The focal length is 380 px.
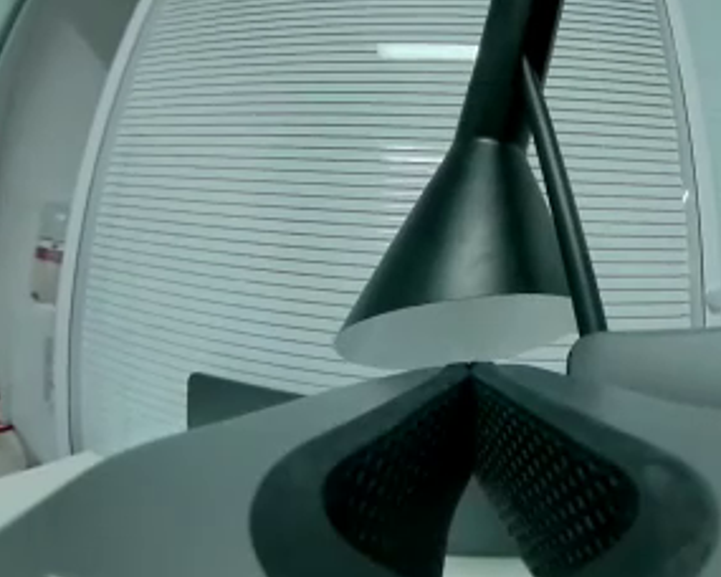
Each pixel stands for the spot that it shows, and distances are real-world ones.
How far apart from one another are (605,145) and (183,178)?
80.6cm

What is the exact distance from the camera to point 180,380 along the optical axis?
0.734 m

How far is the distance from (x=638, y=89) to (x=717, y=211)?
0.273 meters

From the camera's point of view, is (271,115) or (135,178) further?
(135,178)

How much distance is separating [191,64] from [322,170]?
42.8 centimetres

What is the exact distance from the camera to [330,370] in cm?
65.9

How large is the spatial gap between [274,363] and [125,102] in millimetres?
679

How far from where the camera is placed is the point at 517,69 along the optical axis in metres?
0.164

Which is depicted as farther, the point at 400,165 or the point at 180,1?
the point at 180,1

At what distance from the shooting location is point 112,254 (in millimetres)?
788

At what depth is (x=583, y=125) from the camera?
0.538m

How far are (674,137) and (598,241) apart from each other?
0.835 ft

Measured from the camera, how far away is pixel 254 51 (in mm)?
706

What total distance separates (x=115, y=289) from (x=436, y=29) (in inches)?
32.93

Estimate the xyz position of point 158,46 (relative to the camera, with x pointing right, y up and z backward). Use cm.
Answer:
(-51.6, 53.0, -77.7)

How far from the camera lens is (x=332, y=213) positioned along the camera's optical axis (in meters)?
0.658

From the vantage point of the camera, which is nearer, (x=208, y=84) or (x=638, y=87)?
(x=638, y=87)

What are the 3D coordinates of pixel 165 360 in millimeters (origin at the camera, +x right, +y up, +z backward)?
(-370, -147, -747)

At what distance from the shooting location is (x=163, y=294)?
749mm

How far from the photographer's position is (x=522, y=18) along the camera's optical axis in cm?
15.4

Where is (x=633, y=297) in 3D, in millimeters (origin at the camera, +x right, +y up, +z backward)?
(434, -37, -527)
